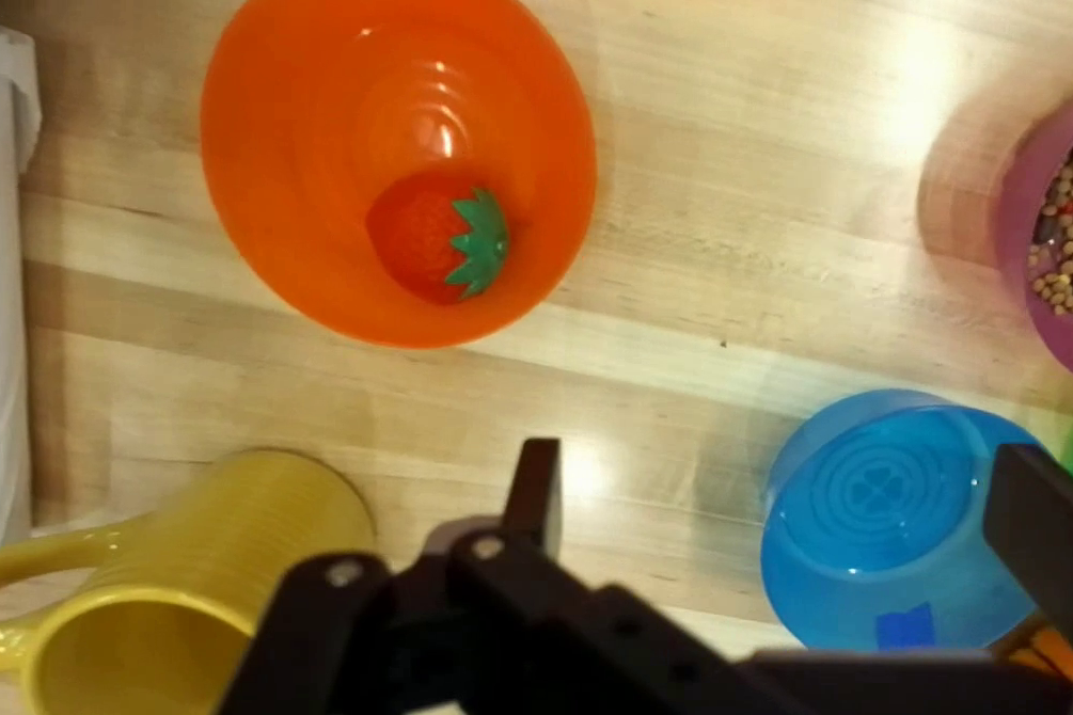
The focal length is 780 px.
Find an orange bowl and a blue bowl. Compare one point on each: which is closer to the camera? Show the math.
Orange bowl: pixel (369, 92), depth ≈ 27.1 cm
Blue bowl: pixel (886, 577), depth ≈ 35.3 cm
Compare the depths: 27.1 < 35.3
Closer: orange bowl
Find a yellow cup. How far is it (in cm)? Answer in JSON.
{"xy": [127, 652], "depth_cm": 28.4}
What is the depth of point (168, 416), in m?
0.321
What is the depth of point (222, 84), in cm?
24.3
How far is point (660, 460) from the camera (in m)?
0.334
